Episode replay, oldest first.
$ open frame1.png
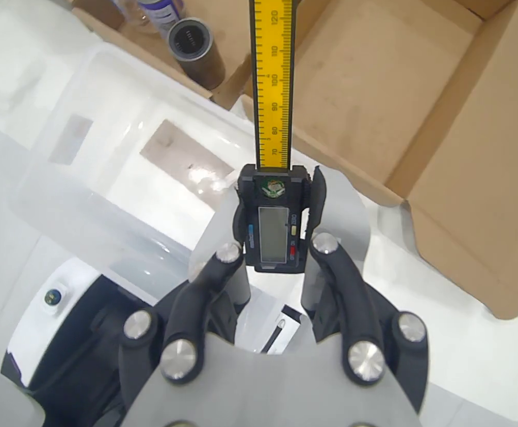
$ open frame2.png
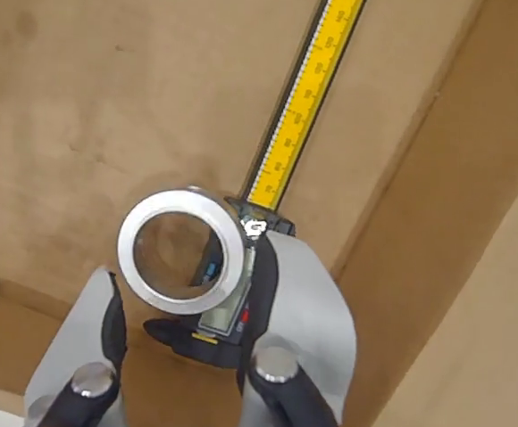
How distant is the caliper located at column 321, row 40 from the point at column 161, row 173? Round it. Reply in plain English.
~3 inches
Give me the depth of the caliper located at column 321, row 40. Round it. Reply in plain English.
Approximately 7 inches.
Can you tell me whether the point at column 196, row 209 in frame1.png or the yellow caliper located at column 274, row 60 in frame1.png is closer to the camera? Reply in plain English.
The yellow caliper located at column 274, row 60 in frame1.png, by the look of it.
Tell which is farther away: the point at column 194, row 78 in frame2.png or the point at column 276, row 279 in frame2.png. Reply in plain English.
The point at column 194, row 78 in frame2.png is further away.
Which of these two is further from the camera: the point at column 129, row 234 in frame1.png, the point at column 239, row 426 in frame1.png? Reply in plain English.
The point at column 129, row 234 in frame1.png.
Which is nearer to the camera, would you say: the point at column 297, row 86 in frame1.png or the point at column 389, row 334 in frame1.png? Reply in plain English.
It's the point at column 389, row 334 in frame1.png.
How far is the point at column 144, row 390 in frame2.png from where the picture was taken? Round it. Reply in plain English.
Its depth is about 6 inches.
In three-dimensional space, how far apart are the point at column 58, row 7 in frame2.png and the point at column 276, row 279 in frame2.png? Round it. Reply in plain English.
5 inches or so.
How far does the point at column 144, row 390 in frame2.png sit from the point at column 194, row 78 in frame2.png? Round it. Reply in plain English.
They're about 5 inches apart.
